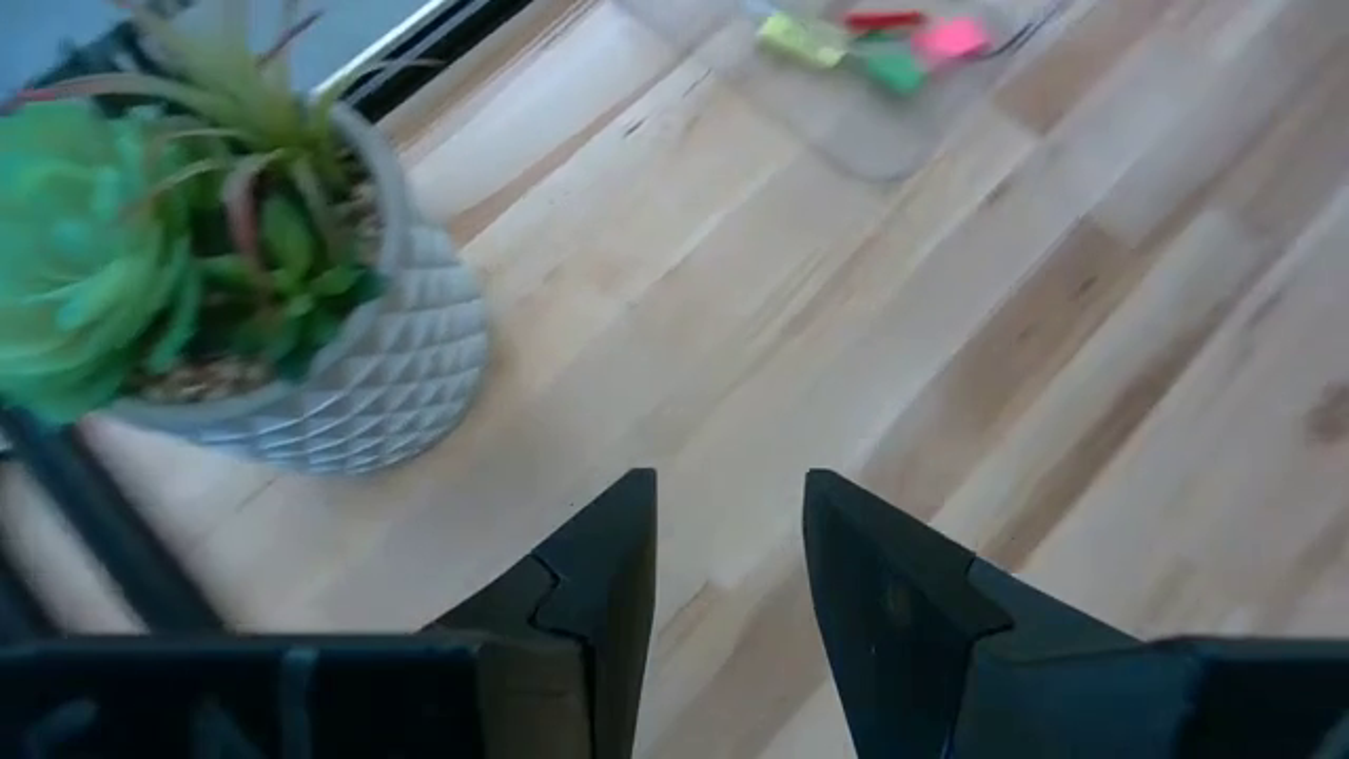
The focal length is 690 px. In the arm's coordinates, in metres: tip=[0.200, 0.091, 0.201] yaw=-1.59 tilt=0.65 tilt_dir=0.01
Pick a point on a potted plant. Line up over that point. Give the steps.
Potted plant: at (241, 304)
Spot straight below the gripper: (714, 567)
Offset right in the image ≈ -0.149 m
Offset up in the image ≈ 0.072 m
Image right, in the arm's axes = (cos(yaw), sin(yaw)) = (cos(-1.59), sin(-1.59)) = (-0.019, -1.000)
Image up, in the arm's axes = (-sin(yaw), cos(yaw)) = (1.000, -0.019)
Move = offset right · image right + offset up · image up = -0.149 · (-0.019, -1.000) + 0.072 · (1.000, -0.019) = (0.075, 0.148) m
New position = tip + move = (0.200, 0.091) + (0.075, 0.148) = (0.275, 0.239) m
Distance to move = √(0.075² + 0.148²) = 0.166 m
Lined up to begin with (within 0.02 m)? 0.166 ≥ 0.02, so no
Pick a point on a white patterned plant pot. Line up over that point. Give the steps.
White patterned plant pot: at (382, 399)
Spot straight below the gripper: (714, 567)
Offset right in the image ≈ -0.127 m
Offset up in the image ≈ 0.058 m
Image right, in the arm's axes = (cos(yaw), sin(yaw)) = (cos(-1.59), sin(-1.59)) = (-0.019, -1.000)
Image up, in the arm's axes = (-sin(yaw), cos(yaw)) = (1.000, -0.019)
Move = offset right · image right + offset up · image up = -0.127 · (-0.019, -1.000) + 0.058 · (1.000, -0.019) = (0.060, 0.126) m
New position = tip + move = (0.200, 0.091) + (0.060, 0.126) = (0.260, 0.217) m
Distance to move = √(0.060² + 0.126²) = 0.140 m
Lined up to begin with (within 0.02 m)? 0.140 ≥ 0.02, so no
